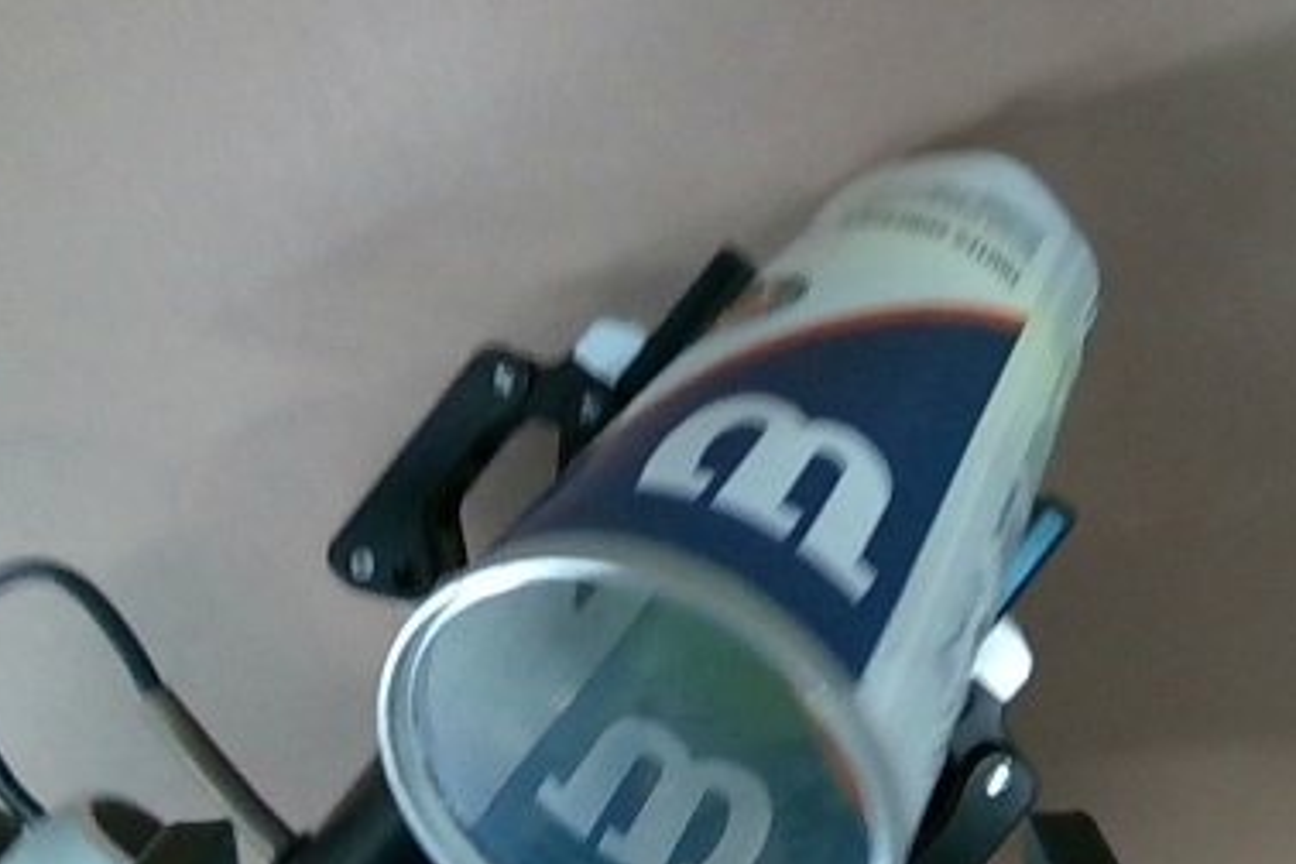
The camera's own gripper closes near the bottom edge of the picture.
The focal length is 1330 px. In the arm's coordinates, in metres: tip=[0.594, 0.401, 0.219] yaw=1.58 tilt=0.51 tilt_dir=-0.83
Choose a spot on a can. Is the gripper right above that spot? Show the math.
Can: pixel (663, 725)
Spot straight below the gripper: (993, 248)
Offset right in the image ≈ -0.014 m
Offset up in the image ≈ -0.018 m
Image right, in the arm's axes = (cos(yaw), sin(yaw)) = (cos(1.58), sin(1.58)) = (-0.009, 1.000)
Image up, in the arm's axes = (-sin(yaw), cos(yaw)) = (-1.000, -0.009)
Move = offset right × image right + offset up × image up = -0.014 × (-0.009, 1.000) + (-0.018) × (-1.000, -0.009) = (0.018, -0.014) m
Target = tip + move = (0.594, 0.401) + (0.018, -0.014) = (0.612, 0.387) m
Distance to move = √(0.018² + (-0.014)²) = 0.023 m
Lined up (within 0.02 m)? 0.023 ≥ 0.02, so no
